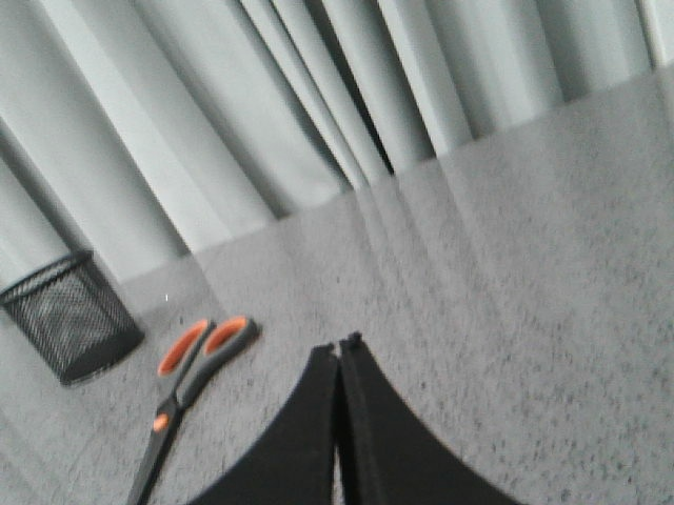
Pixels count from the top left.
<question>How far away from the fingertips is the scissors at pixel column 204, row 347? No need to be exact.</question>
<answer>~0.30 meters</answer>
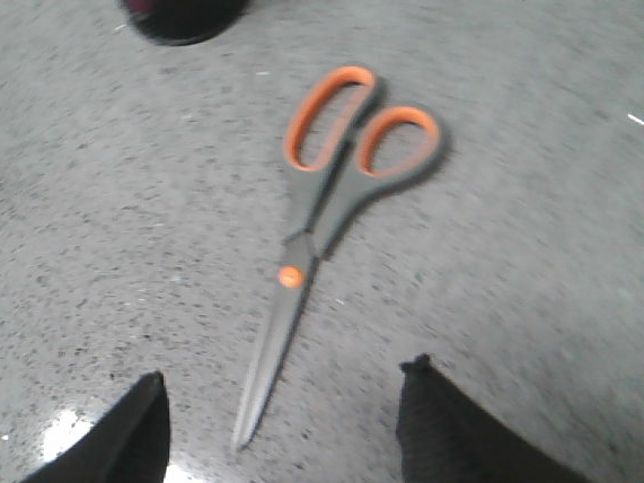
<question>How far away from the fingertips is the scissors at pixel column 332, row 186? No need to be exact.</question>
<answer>~0.17 meters</answer>
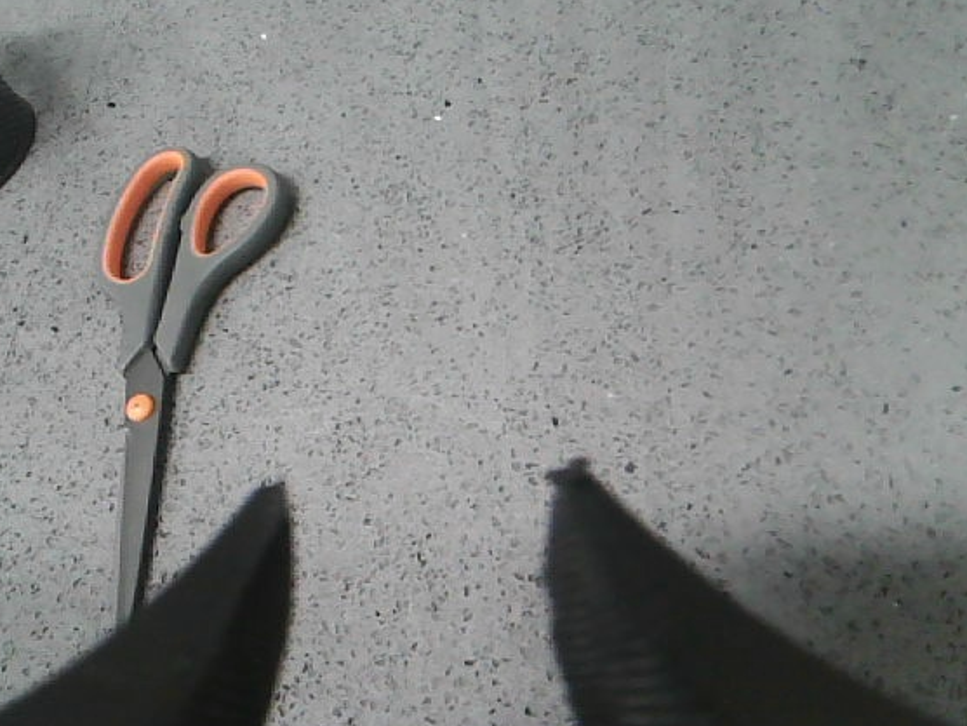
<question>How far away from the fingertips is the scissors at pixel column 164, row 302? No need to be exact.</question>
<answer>~0.24 meters</answer>
